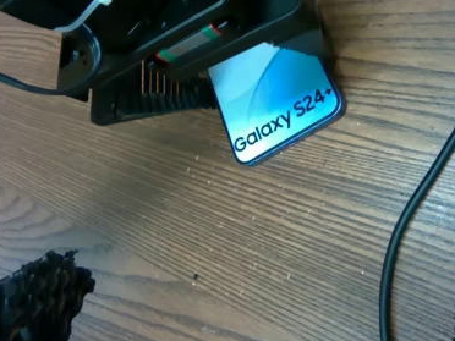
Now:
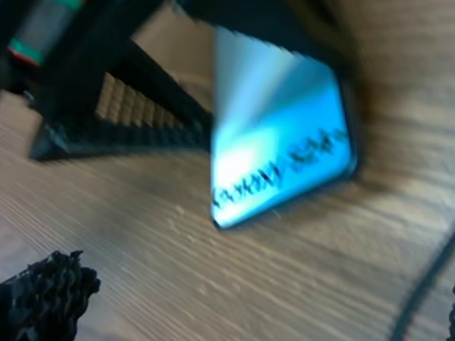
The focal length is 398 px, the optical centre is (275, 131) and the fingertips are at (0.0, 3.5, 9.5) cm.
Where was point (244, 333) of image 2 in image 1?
[259, 256]
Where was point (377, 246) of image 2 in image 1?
[378, 170]
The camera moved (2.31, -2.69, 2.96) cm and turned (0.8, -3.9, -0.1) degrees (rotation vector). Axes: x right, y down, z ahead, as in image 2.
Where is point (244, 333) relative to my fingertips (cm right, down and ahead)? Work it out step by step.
Same point in image 1: (259, 256)
Lens distortion: small
Corrected for the turn = (259, 256) rotated by (-0.8, 3.9, 0.1) degrees = (286, 262)
Disparity in y = 262 - 333 = -71 px
Pixels from centre = 262 - 131 = 131 px
Depth = (focal length * move down - pixels from centre * move ahead) / disparity = (398 * (-2.69) - 131 * 2.96) / (-71) = (-1070.62 - 387.76) / (-71) = -1458.38 / (-71) = 20.5 cm
Right of the camera = (x - centre x) * depth / focal length = (244 - 275) * 20.5 / 398 = -1.6 cm
Down from the camera = (y - centre y) * depth / focal length = (333 - 131) * 20.5 / 398 = 10.4 cm
From the fingertips = (right, down, depth) - fingertips = (-1.6, 10.4, 20.5) - (0.0, 3.5, 9.5) = (-1.6, 6.9, 11.0) cm
Between the fingers? no
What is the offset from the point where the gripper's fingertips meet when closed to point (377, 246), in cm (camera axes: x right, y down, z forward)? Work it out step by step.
Same point in image 1: (378, 170)
Lens distortion: small
Corrected for the turn = (378, 170) rotated by (-0.8, 3.9, 0.1) degrees = (408, 177)
Disparity in y = 177 - 246 = -69 px
Pixels from centre = 177 - 131 = 46 px
Depth = (focal length * move down - pixels from centre * move ahead) / disparity = (398 * (-2.69) - 46 * 2.96) / (-69) = (-1070.62 - 136.16) / (-69) = -1206.78 / (-69) = 17.5 cm
Right of the camera = (x - centre x) * depth / focal length = (377 - 275) * 17.5 / 398 = 4.5 cm
Down from the camera = (y - centre y) * depth / focal length = (246 - 131) * 17.5 / 398 = 5.1 cm
From the fingertips = (right, down, depth) - fingertips = (4.5, 5.1, 17.5) - (0.0, 3.5, 9.5) = (4.5, 1.6, 8.0) cm
Between the fingers? no
